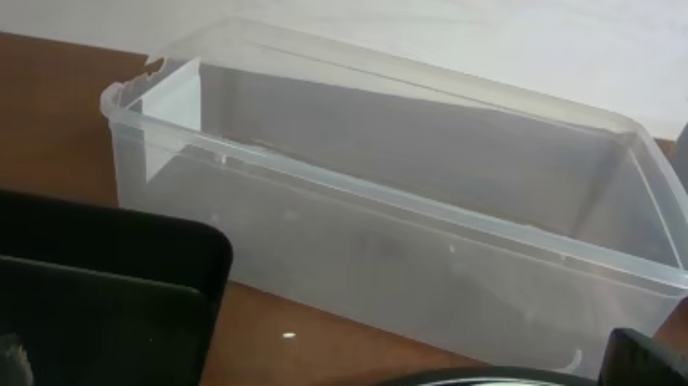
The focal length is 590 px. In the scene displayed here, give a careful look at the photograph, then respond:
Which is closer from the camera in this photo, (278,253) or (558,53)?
(278,253)

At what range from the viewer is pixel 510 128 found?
0.435 metres

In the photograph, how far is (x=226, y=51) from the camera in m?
0.458

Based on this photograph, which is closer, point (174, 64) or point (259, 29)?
point (174, 64)

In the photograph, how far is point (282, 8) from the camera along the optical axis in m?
0.572

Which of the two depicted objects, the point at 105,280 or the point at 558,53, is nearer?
the point at 105,280

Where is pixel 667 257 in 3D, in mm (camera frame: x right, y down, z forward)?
(165, 32, 308)

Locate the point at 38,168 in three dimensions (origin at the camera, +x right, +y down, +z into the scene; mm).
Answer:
(-215, -17, 402)

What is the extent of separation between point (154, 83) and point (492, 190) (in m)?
0.265

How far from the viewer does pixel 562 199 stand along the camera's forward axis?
448 mm

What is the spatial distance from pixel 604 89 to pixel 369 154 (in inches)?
12.29

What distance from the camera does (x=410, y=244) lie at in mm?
299

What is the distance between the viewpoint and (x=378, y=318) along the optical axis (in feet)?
1.099

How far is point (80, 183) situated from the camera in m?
0.397

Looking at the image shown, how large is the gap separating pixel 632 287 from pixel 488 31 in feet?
1.237

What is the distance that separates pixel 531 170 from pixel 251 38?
0.780ft

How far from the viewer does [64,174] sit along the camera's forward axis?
1.318ft

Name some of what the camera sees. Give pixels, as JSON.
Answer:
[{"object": "clear tub", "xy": [410, 192]}]
